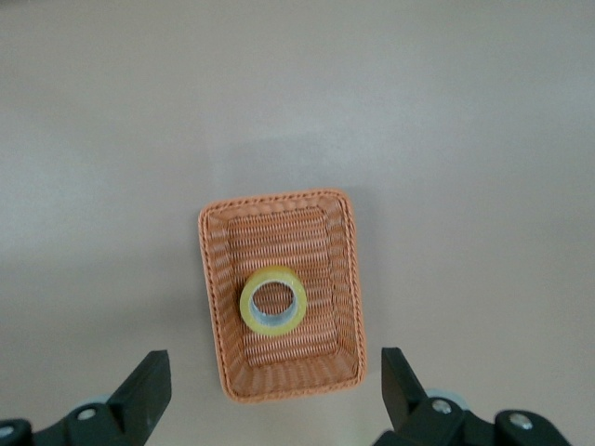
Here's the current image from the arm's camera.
Q1. Compute the norm of the vector from the tape located at <272, 301> to pixel <358, 124>.
A1. 339 mm.

Q2. Quick one: depth of the tape located at <272, 301>?
A2. 633 mm.

Q3. What's the depth of the basket located at <218, 307> in this frame?
A3. 585 mm.

Q4. How far does pixel <358, 124> lie from the point of view of this shot?
A4. 605 mm.

Q5. Does pixel <189, 87> lie beyond 1000 mm of the camera?
A5. No.

